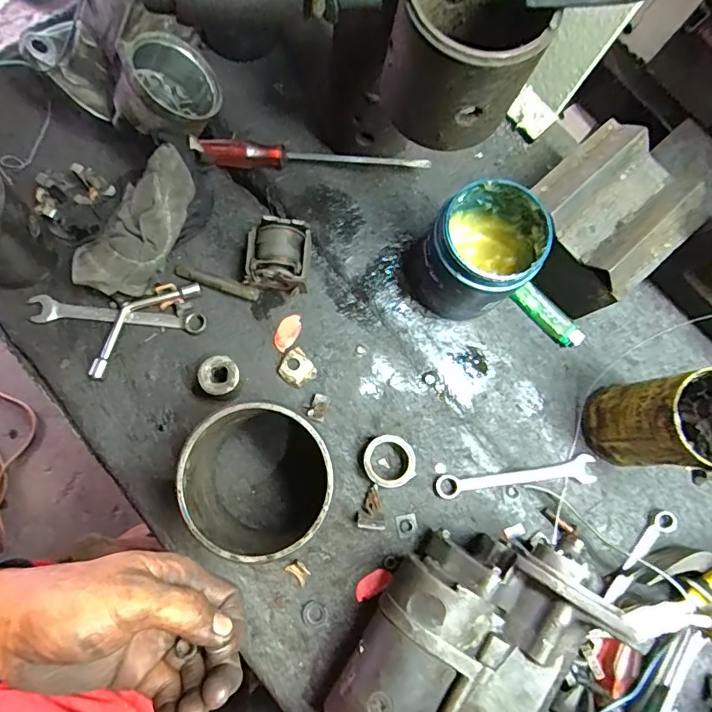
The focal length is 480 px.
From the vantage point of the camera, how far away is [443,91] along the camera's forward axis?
11.51 inches

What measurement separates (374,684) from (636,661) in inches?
9.12

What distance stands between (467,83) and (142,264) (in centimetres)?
30.9

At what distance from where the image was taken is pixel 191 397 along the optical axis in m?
0.449

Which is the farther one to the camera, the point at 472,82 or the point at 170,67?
the point at 170,67

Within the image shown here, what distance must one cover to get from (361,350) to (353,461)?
0.345ft

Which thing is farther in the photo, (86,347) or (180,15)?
(86,347)

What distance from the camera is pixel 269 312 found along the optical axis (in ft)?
1.538

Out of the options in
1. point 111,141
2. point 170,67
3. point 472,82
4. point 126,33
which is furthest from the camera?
point 111,141

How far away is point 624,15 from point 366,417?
509 millimetres

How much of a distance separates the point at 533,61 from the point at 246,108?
331 mm

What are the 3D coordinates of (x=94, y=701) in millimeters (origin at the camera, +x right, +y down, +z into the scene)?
(-209, 276, 365)

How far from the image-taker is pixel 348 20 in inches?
14.98

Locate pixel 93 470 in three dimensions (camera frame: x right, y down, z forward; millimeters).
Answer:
(-662, 289, 1167)

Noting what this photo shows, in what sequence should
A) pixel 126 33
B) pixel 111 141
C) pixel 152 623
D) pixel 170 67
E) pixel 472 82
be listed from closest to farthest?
pixel 152 623
pixel 472 82
pixel 126 33
pixel 170 67
pixel 111 141

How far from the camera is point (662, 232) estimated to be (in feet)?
1.378

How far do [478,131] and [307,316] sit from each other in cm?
22.0

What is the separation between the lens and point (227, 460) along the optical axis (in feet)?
1.425

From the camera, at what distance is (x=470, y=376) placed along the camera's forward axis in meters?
0.470

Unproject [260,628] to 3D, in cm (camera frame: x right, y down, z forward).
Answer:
(-8.3, 23.5, 40.6)

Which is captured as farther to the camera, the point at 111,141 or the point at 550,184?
the point at 111,141

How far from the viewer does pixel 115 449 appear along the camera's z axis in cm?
42.6

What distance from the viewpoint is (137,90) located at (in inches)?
15.63
